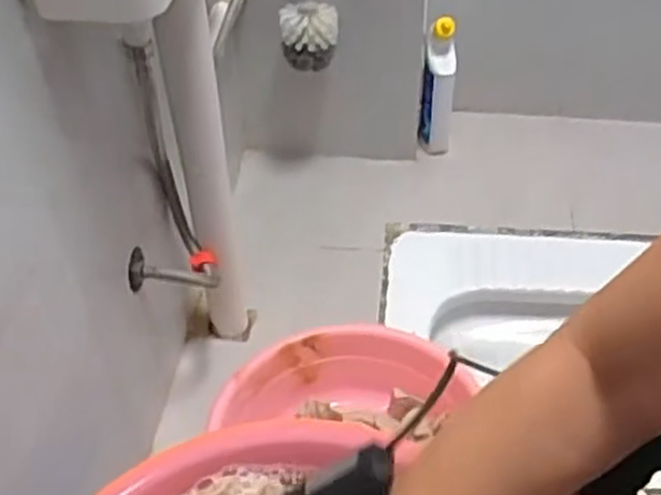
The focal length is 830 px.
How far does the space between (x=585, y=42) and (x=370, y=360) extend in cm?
82.2

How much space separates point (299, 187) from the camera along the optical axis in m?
1.271

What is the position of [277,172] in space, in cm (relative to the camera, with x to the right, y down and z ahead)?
(-7.8, -11.3, 127.5)

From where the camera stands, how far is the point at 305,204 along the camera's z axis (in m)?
1.249

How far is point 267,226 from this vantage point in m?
1.175

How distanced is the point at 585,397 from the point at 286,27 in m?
0.843

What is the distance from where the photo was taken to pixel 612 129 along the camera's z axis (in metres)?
1.418

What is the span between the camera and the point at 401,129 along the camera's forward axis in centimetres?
147.6

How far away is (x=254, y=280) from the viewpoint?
1133 mm

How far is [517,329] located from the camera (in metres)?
1.167

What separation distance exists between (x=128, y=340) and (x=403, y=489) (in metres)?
0.609

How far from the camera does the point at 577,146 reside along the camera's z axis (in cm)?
140.9

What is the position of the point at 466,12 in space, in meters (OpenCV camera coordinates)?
(0.224, -0.382, 1.363)

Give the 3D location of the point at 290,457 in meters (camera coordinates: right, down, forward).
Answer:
(-0.029, 0.156, 0.611)

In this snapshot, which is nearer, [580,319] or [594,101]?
[580,319]

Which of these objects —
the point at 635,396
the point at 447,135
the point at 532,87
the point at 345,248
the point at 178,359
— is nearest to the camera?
the point at 635,396

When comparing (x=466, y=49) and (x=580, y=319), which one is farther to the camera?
(x=466, y=49)

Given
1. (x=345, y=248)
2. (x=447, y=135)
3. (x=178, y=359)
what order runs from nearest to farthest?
1. (x=178, y=359)
2. (x=345, y=248)
3. (x=447, y=135)

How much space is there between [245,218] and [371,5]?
0.420 metres

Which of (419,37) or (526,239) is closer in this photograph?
(526,239)

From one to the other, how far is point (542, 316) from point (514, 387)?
76.7cm

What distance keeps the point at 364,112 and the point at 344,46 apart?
12.4cm

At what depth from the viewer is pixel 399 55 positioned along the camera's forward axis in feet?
4.618
